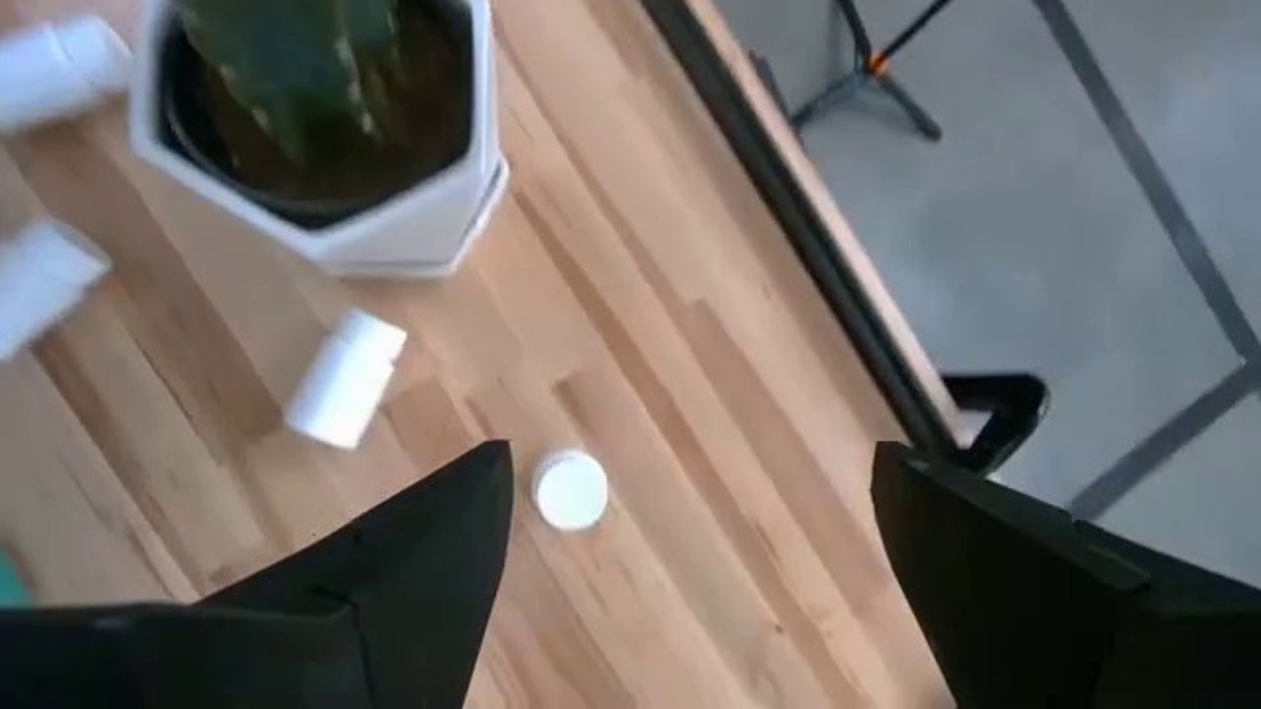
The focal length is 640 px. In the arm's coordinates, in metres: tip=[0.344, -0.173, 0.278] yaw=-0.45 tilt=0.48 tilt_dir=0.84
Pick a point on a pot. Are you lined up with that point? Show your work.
Pot: pixel (424, 207)
Where the gripper would land: (591, 433)
Offset right in the image ~ -0.081 m
Offset up in the image ~ 0.095 m
Image right, in the arm's axes = (cos(yaw), sin(yaw)) = (cos(-0.45), sin(-0.45)) = (0.900, -0.435)
Image up, in the arm's axes = (-sin(yaw), cos(yaw)) = (0.435, 0.900)
Move = offset right * image right + offset up * image up = -0.081 * (0.900, -0.435) + 0.095 * (0.435, 0.900) = (-0.032, 0.121) m
Goal = tip + move = (0.344, -0.173) + (-0.032, 0.121) = (0.312, -0.052) m
Length of the move = sqrt((-0.032)**2 + 0.121**2) = 0.125 m
Lined up (within 0.02 m)? 0.125 >= 0.02, so no
